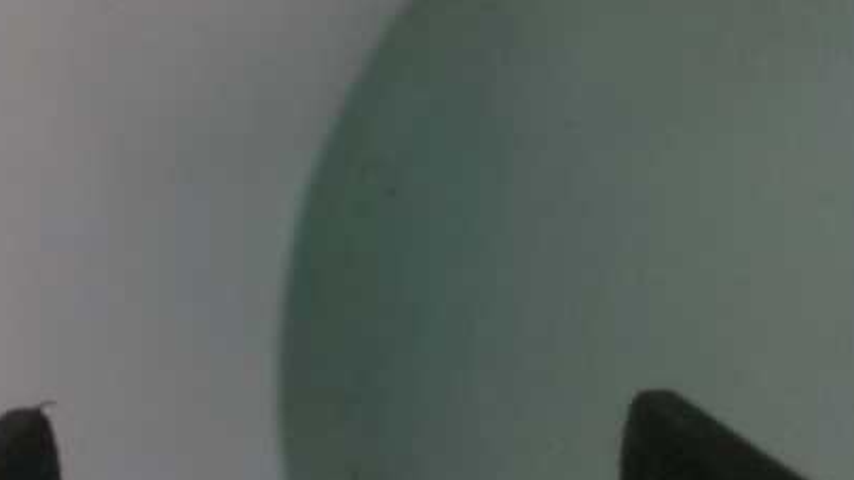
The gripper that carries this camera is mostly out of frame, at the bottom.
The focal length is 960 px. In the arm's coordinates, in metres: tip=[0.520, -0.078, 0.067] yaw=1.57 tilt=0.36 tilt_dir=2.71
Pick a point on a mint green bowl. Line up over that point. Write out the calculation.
Mint green bowl: at (652, 187)
Spot straight below the gripper: (287, 387)
Offset right in the image ≈ 0.067 m
Offset up in the image ≈ 0.034 m
Image right, in the arm's axes = (cos(yaw), sin(yaw)) = (cos(1.57), sin(1.57)) = (0.001, 1.000)
Image up, in the arm's axes = (-sin(yaw), cos(yaw)) = (-1.000, 0.001)
Move = offset right × image right + offset up × image up = 0.067 × (0.001, 1.000) + 0.034 × (-1.000, 0.001) = (-0.034, 0.067) m
New position = tip + move = (0.520, -0.078) + (-0.034, 0.067) = (0.486, -0.011) m
Length of the move = √((-0.034)² + 0.067²) = 0.075 m
Lined up to begin with (within 0.02 m)? 0.075 ≥ 0.02, so no
